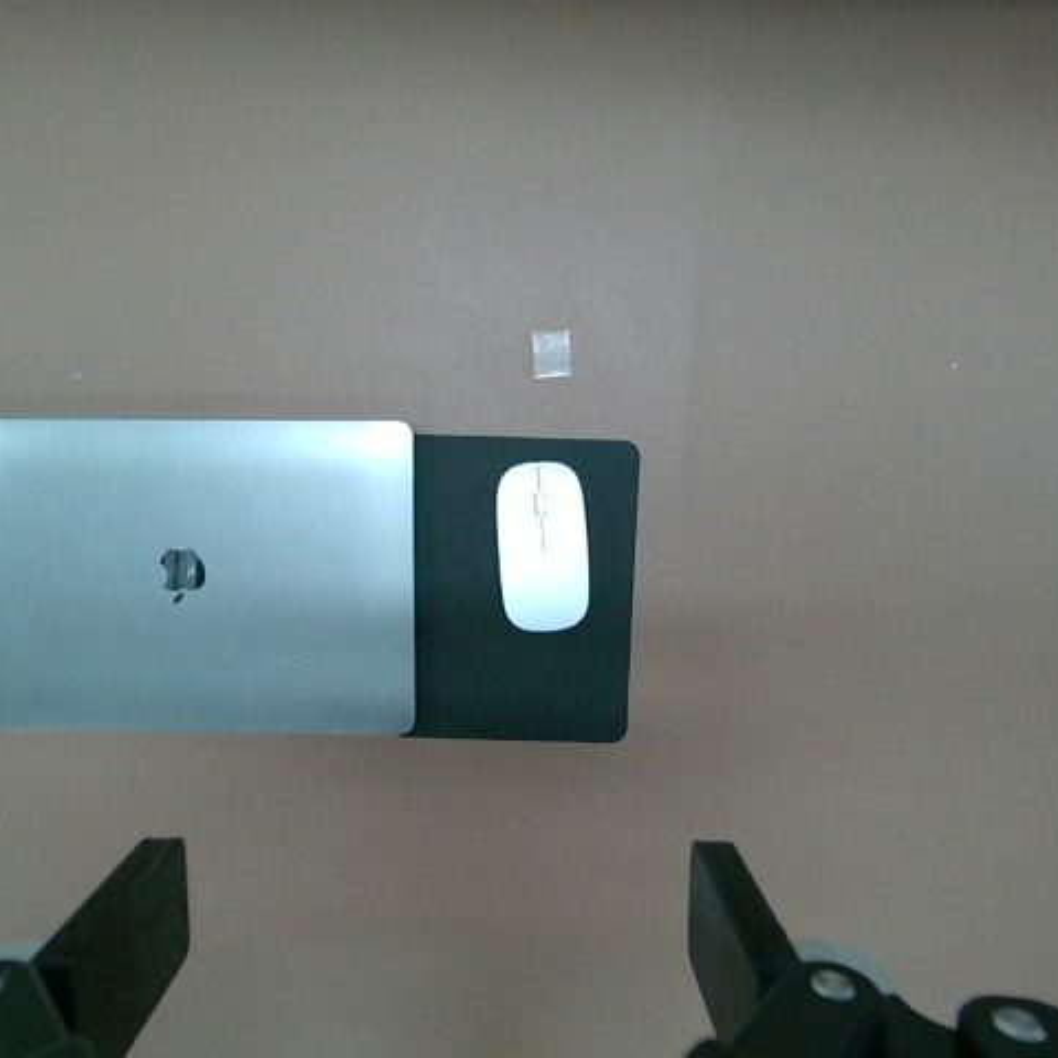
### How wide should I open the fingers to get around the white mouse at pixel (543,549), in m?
0.059 m

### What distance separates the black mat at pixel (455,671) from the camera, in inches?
22.9 in

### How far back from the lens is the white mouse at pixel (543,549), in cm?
57.1 cm

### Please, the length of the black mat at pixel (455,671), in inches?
8.1 in

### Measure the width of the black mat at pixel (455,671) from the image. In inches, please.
5.7 in

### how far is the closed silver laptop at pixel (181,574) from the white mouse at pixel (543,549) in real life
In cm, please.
24.0 cm

